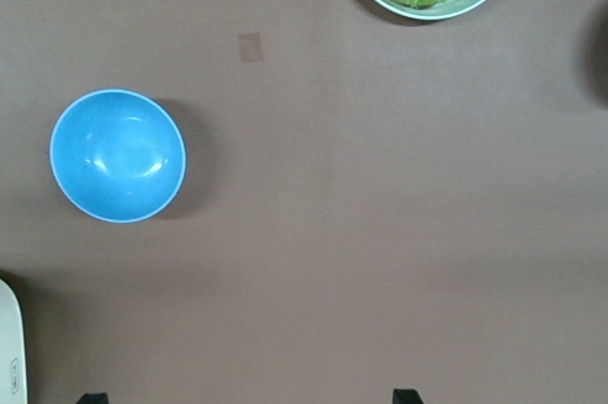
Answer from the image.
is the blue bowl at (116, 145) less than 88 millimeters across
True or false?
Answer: False
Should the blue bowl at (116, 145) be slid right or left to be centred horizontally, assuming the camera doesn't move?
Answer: Right
